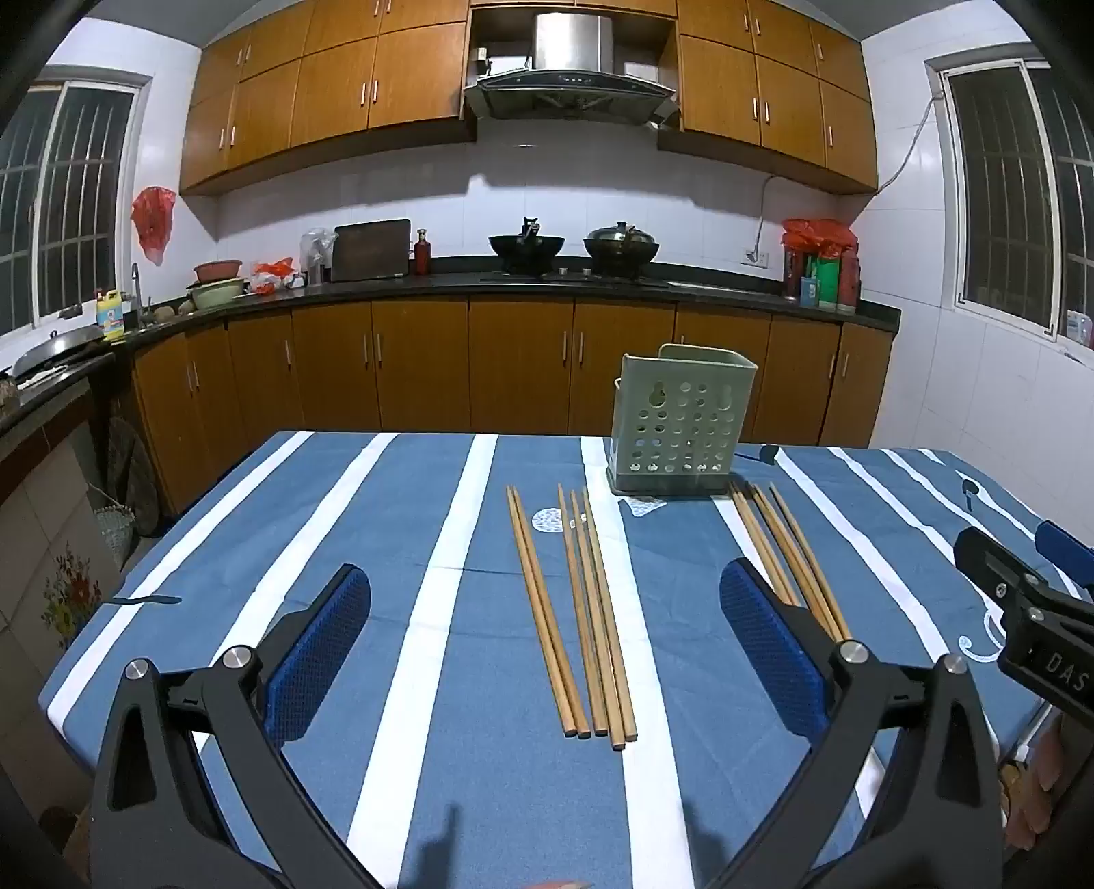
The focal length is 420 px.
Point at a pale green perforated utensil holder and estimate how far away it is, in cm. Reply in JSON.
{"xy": [682, 403], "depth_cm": 38.5}
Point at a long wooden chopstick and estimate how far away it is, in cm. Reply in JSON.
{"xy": [594, 686], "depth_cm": 22.1}
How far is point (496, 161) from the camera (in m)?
1.720
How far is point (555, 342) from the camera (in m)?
1.528
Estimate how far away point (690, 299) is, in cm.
146.0
